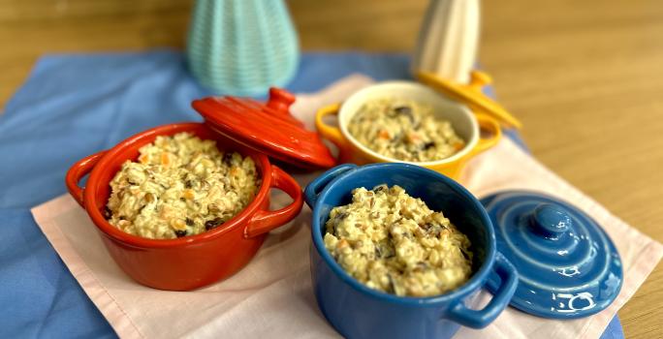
Need the camera-distance difference: pixel (584, 176) minus the orange ceramic lid seen at (267, 128). Measure in mm. -> 110 millimetres
Give me the range from the camera to the yellow ceramic ramekin seen at (420, 95). Measure in mm. -> 553 millimetres
From the camera, how far is the red ceramic ramekin seen at (186, 249)? Measure in mm. -> 410 millimetres
